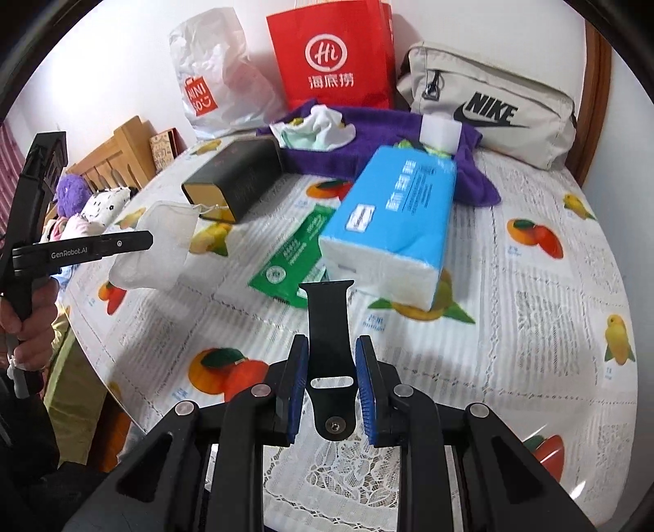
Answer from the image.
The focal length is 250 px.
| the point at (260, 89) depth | 42 centimetres |
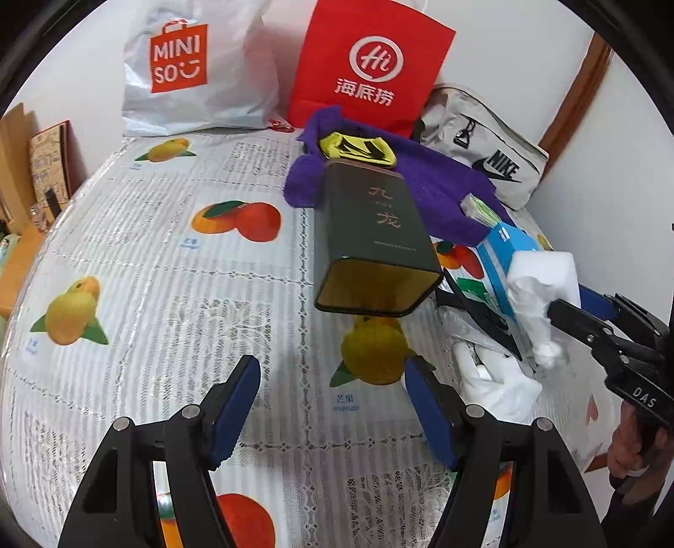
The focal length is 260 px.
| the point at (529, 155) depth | 39 centimetres |
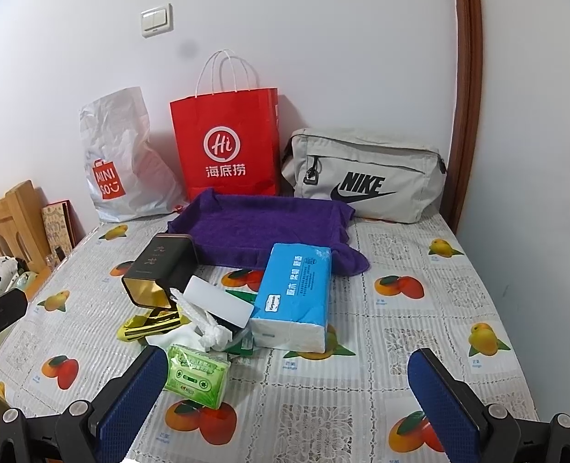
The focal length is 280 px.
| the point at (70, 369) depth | 28 centimetres |
